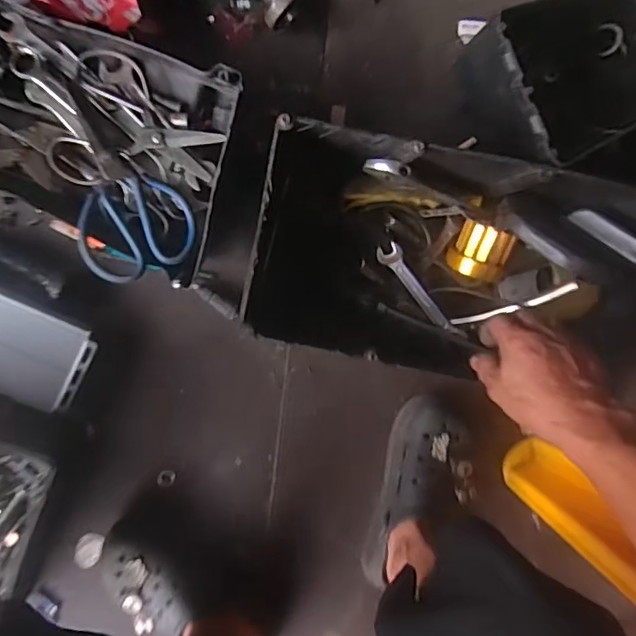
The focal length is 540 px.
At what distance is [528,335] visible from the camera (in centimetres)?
46.9

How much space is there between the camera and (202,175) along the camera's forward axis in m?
0.579

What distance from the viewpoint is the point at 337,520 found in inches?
27.95

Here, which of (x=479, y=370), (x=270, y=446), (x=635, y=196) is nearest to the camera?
(x=479, y=370)

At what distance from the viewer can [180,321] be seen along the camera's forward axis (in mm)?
644

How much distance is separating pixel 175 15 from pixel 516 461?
0.672 meters

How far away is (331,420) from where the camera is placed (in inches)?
27.19

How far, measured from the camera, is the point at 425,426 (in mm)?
658

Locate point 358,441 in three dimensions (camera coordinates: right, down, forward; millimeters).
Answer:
(48, 159, 701)

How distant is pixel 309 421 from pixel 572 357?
32.8 centimetres

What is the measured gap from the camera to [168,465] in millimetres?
661

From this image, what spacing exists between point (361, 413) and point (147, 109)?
434 mm

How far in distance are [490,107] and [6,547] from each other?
28.33 inches

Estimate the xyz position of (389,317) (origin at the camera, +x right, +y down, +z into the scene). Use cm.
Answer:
(7.6, 0.1, 62.5)

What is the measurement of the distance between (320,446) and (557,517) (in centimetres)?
27.3

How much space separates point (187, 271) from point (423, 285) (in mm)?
265

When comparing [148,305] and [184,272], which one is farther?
[148,305]

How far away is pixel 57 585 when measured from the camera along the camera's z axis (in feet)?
2.152

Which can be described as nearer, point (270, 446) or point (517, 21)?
point (517, 21)

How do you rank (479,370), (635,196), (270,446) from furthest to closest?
(270,446), (635,196), (479,370)

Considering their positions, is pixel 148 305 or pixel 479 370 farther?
pixel 148 305

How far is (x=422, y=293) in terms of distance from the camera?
0.628 meters

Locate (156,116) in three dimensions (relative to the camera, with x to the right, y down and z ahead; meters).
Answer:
(-0.175, -0.215, 0.570)
